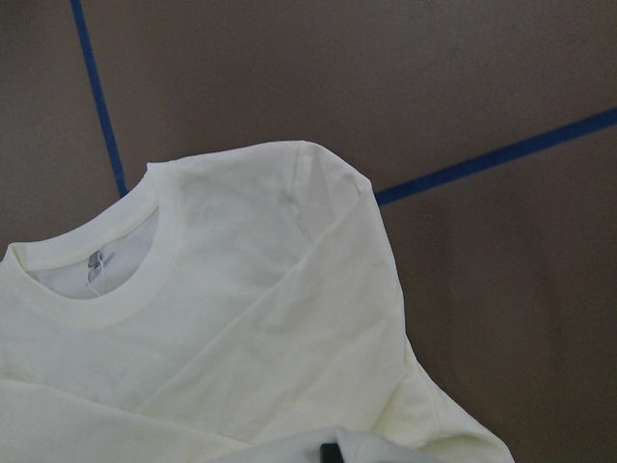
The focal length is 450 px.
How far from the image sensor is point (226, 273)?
350mm

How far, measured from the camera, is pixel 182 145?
14.66 inches

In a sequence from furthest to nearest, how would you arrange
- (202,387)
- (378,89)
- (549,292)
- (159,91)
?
(159,91) > (202,387) > (378,89) > (549,292)

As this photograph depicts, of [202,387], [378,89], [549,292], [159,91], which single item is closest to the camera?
[549,292]

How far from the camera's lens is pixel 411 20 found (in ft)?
1.048

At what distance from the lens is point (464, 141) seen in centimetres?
30.5

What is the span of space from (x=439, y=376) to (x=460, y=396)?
0.018 metres

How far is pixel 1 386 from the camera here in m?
0.405

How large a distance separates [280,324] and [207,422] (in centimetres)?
10.1

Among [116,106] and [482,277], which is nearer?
[482,277]

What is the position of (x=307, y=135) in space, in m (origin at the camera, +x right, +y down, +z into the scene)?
(-0.002, -0.072, 0.341)

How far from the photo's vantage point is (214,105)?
36.5 cm

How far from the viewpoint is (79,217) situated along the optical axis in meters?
0.400

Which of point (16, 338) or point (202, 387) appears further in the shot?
point (16, 338)

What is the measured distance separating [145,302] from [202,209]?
9.2 cm

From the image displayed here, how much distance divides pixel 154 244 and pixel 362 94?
208mm

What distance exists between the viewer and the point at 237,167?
0.354m

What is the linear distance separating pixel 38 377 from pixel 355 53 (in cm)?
38.9

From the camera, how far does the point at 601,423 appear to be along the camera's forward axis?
27.4cm

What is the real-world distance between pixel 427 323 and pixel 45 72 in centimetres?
40.9

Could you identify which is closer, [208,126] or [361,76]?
[361,76]

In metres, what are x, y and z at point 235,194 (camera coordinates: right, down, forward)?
(-0.059, -0.028, 0.353)

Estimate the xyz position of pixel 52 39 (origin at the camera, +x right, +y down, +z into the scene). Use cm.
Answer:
(-24.3, -18.0, 41.9)
